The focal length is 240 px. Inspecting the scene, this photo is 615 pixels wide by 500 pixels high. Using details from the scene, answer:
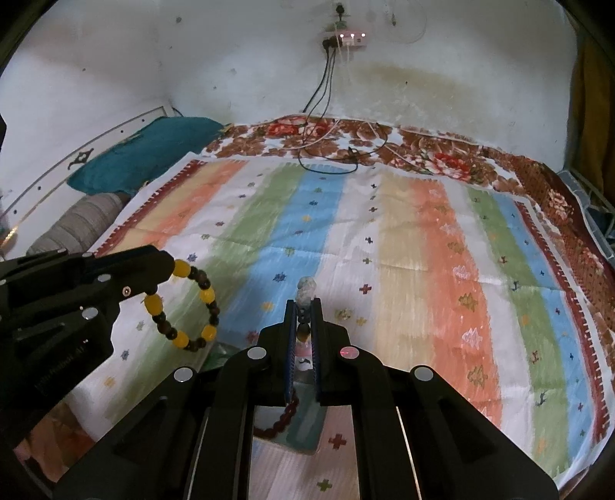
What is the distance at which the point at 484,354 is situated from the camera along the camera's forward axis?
251 mm

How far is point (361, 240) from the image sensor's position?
0.43m

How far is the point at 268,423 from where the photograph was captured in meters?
0.21

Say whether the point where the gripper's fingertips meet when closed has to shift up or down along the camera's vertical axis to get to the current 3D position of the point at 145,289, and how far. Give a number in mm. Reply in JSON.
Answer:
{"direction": "up", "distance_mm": 18}

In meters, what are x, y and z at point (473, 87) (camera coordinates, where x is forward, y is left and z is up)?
(0.578, -0.653, 0.643)

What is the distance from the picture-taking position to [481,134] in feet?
2.28

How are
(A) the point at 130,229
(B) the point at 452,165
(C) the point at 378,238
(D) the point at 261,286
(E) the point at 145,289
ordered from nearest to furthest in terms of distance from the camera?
1. (E) the point at 145,289
2. (D) the point at 261,286
3. (C) the point at 378,238
4. (A) the point at 130,229
5. (B) the point at 452,165

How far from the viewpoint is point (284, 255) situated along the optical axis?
16.49 inches

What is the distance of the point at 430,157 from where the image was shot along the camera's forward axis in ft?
2.28

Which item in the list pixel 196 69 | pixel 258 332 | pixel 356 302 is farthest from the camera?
pixel 196 69

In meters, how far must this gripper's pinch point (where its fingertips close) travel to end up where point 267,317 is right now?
0.21

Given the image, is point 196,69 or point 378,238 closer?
point 378,238

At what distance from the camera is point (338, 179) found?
0.62 meters

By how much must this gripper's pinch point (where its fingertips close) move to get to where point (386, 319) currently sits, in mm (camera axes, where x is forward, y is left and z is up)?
(183, -112, -60)

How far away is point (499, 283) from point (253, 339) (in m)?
0.45

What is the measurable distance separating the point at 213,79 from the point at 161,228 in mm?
835

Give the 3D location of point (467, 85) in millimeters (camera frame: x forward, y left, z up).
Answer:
(587, -625, 644)

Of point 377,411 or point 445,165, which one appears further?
point 445,165

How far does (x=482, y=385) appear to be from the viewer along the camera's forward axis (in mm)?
217

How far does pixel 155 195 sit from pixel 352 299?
0.67 m

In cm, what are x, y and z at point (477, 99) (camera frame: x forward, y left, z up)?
(60.6, -68.0, 60.3)

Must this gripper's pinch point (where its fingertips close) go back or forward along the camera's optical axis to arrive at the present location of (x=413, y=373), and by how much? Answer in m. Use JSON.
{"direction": "back", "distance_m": 0.066}

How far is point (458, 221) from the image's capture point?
480 millimetres

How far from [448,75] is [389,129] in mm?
359

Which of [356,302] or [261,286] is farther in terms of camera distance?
[261,286]

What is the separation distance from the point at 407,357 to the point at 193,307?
12.61 inches

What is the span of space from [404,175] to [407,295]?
1.431 ft
